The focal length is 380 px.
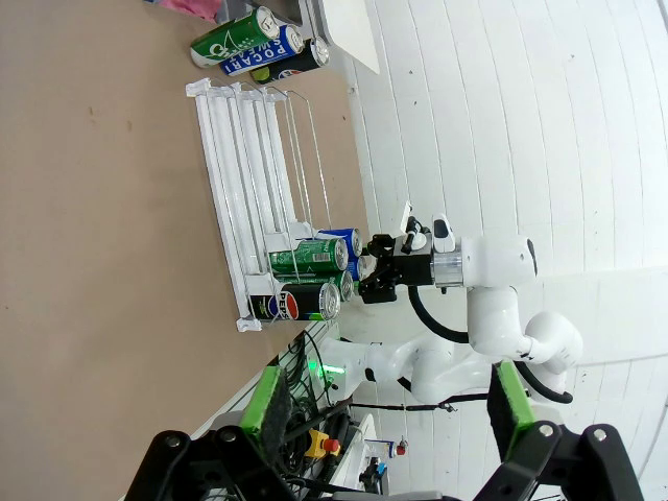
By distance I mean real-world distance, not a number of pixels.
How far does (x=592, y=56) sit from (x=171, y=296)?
6.839 feet

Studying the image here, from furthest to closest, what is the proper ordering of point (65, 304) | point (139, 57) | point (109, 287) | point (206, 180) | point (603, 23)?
1. point (603, 23)
2. point (206, 180)
3. point (139, 57)
4. point (109, 287)
5. point (65, 304)

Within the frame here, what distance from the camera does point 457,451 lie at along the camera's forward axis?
2121 millimetres

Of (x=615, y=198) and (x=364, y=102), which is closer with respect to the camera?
(x=615, y=198)

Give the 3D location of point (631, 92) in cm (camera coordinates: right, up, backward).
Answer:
(152.6, 82.5, -135.5)

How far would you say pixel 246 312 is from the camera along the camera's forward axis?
57.2cm

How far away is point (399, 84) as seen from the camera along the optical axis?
73.04 inches

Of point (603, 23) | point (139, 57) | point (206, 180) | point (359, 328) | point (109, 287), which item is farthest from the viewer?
point (359, 328)

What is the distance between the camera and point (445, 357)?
933mm

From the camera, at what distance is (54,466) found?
26.2 cm

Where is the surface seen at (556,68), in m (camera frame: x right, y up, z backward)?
(1.128, 0.935, -1.501)

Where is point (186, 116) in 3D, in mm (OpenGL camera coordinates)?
(-204, 193, -479)

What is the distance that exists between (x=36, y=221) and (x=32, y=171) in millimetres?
49

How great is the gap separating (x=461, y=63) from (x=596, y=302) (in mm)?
1445

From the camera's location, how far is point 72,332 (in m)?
0.32

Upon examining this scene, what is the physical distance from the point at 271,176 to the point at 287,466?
704 millimetres

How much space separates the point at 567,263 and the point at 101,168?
1998 millimetres

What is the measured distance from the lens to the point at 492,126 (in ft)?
5.63

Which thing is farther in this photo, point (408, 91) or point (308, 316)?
point (408, 91)

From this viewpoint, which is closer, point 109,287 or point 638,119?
point 109,287

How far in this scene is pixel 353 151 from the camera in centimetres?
108.3

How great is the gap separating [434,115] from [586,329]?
4.677ft

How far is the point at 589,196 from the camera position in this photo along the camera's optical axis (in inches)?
62.30
